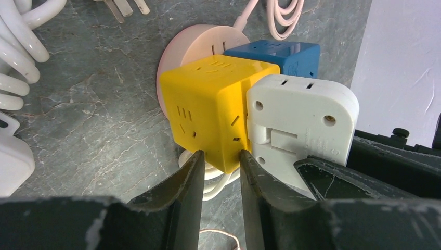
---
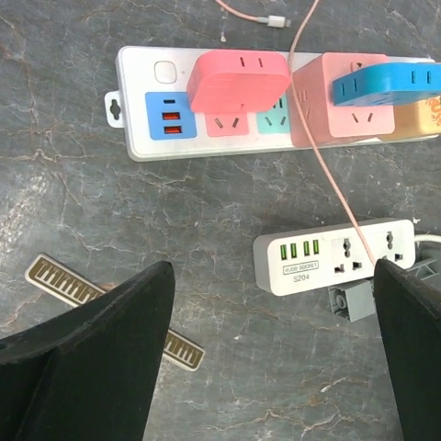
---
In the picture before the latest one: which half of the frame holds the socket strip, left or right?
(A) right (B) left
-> A
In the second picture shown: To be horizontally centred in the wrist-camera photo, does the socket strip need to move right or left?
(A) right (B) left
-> A
